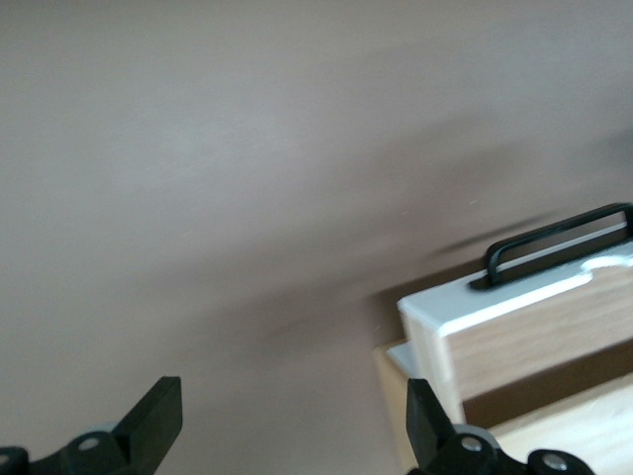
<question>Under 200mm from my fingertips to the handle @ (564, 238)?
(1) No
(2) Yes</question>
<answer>1</answer>
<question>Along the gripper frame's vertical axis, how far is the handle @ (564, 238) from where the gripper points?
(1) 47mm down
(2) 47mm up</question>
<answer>2</answer>
